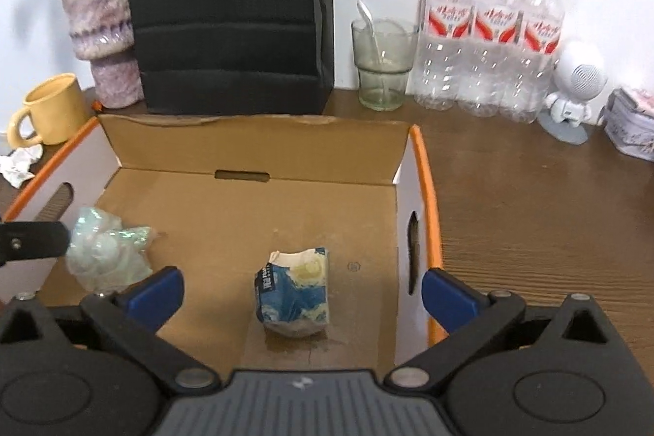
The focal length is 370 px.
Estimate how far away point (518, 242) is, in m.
0.29
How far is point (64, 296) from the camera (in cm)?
25.9
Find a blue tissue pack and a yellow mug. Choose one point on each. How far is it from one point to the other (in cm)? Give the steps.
Blue tissue pack: pixel (291, 287), depth ≈ 23.8 cm
Yellow mug: pixel (55, 107), depth ≈ 42.5 cm
Difference in the image plane ≈ 38.6 cm
Depth difference = 42.5 - 23.8 = 18.7 cm
Straight-line distance = √(difference in the image plane² + depth difference²) = √(38.6² + 18.7²) = 42.9 cm
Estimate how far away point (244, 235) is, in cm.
31.0
